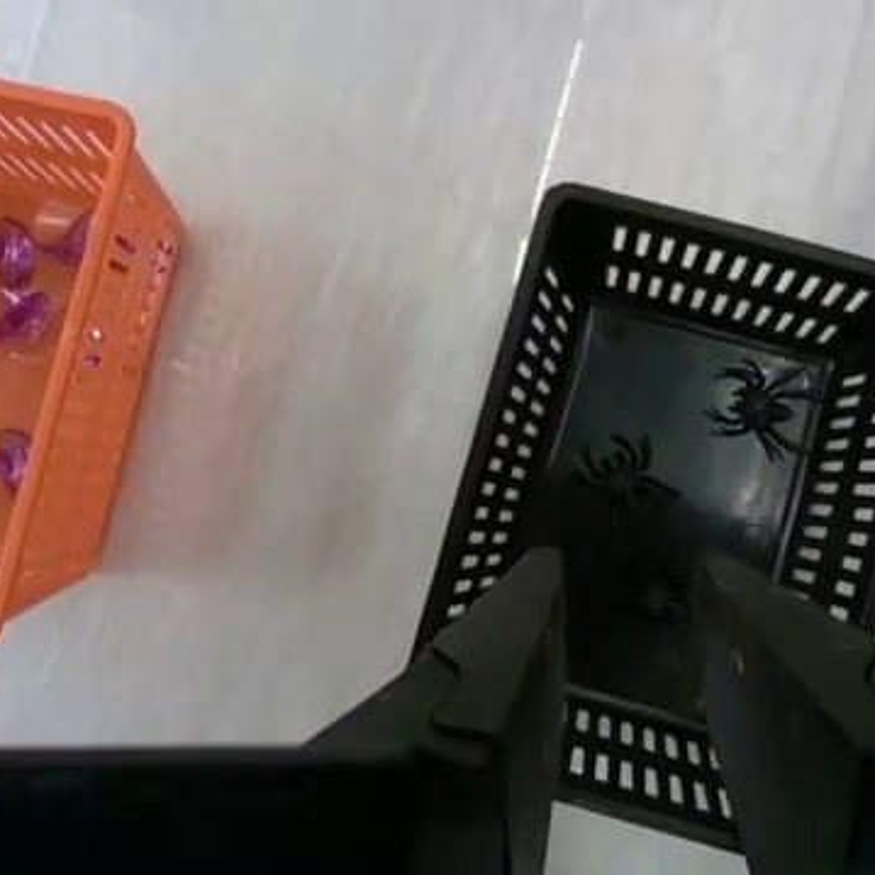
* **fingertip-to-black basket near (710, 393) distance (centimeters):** 16
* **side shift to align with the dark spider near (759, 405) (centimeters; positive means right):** +5
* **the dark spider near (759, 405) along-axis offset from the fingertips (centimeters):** 15
